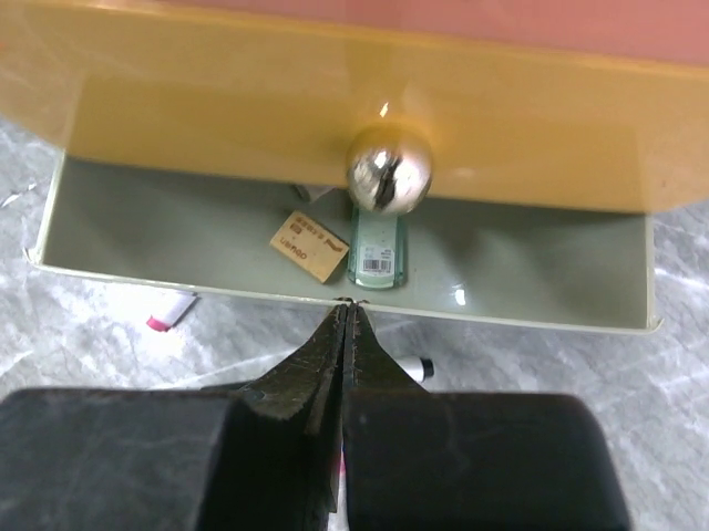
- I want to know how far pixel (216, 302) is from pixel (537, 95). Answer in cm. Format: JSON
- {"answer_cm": 19.5}
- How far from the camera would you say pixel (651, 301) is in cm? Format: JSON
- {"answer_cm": 15.8}
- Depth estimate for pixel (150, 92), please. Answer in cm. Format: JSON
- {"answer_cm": 10.1}
